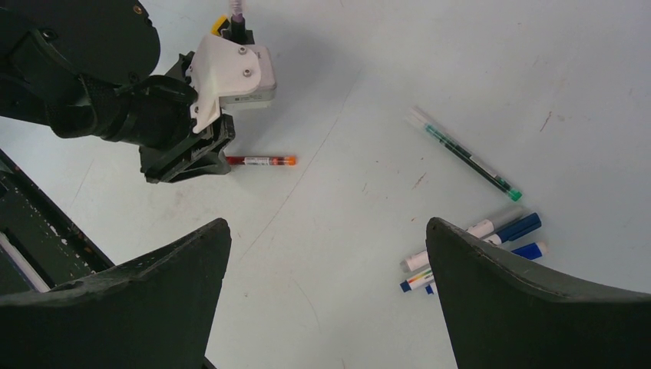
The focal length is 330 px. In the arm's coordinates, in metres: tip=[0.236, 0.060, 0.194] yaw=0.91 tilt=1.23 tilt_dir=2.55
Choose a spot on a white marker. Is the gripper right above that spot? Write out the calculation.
White marker: pixel (511, 213)
Where the gripper would land: (367, 266)
Error right in the picture ~ 0.137 m
Error up in the picture ~ 0.045 m
Picture right, in the arm's axes = (cos(yaw), sin(yaw)) = (cos(0.91), sin(0.91)) = (0.614, 0.790)
Picture up, in the arm's axes = (-sin(yaw), cos(yaw)) = (-0.790, 0.614)
Move = error right * picture right + error up * picture up = 0.137 * (0.614, 0.790) + 0.045 * (-0.790, 0.614) = (0.049, 0.136) m
New position = tip + move = (0.236, 0.060) + (0.049, 0.136) = (0.285, 0.196) m
Distance to move = sqrt(0.049**2 + 0.136**2) = 0.145 m
Lined up (within 0.02 m)? 0.145 >= 0.02, so no
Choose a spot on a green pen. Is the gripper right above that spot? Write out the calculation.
Green pen: pixel (419, 119)
Where the gripper would land: (367, 266)
Error right in the picture ~ 0.063 m
Error up in the picture ~ 0.153 m
Picture right, in the arm's axes = (cos(yaw), sin(yaw)) = (cos(0.91), sin(0.91)) = (0.614, 0.790)
Picture up, in the arm's axes = (-sin(yaw), cos(yaw)) = (-0.790, 0.614)
Move = error right * picture right + error up * picture up = 0.063 * (0.614, 0.790) + 0.153 * (-0.790, 0.614) = (-0.082, 0.144) m
New position = tip + move = (0.236, 0.060) + (-0.082, 0.144) = (0.154, 0.204) m
Distance to move = sqrt((-0.082)**2 + 0.144**2) = 0.166 m
Lined up (within 0.02 m)? 0.166 >= 0.02, so no
